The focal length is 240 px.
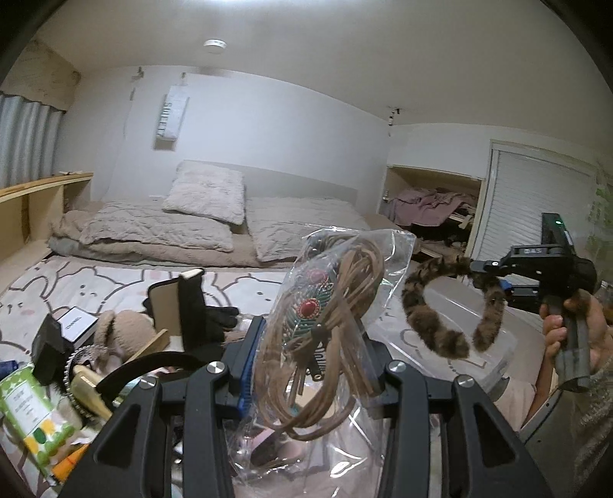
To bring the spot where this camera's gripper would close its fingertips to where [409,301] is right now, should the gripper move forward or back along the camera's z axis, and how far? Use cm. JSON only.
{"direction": "forward", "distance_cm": 14.5}

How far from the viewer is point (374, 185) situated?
5.377ft

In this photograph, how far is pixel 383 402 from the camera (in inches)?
2.55

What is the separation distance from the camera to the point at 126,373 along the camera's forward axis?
211mm

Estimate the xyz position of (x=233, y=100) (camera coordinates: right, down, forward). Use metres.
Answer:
(-0.386, -0.891, 1.029)

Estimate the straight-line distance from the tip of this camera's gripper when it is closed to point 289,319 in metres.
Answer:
0.04

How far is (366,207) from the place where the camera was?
1.68 metres

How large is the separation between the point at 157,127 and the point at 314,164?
3.177 ft

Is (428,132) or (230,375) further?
(428,132)

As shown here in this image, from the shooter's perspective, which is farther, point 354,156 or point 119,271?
point 354,156

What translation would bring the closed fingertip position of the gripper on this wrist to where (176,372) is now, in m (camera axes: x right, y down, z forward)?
(-0.184, 0.123, 0.145)

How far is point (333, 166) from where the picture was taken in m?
1.44

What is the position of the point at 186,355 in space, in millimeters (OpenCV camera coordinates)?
(-149, 117, 254)

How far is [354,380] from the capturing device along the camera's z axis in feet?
0.25

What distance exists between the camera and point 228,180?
1060 millimetres

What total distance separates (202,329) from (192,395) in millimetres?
393

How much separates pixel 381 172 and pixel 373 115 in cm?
44.2

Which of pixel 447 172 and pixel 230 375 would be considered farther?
pixel 447 172

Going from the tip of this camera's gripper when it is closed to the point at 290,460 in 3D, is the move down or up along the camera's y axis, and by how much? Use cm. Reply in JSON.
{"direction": "down", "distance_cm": 24.8}

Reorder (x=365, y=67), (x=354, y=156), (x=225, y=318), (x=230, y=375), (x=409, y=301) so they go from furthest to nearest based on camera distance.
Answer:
(x=354, y=156) → (x=365, y=67) → (x=225, y=318) → (x=409, y=301) → (x=230, y=375)

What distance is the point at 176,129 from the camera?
2.975 ft

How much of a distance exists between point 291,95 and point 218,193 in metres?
0.76

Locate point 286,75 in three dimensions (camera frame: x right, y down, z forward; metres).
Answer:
(-0.102, -1.045, 1.005)

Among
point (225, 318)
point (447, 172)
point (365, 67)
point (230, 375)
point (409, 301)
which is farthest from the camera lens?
point (447, 172)

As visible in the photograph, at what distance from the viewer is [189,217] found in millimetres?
923

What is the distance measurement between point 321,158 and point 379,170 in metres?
0.50

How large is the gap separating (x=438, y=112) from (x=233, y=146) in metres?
1.21
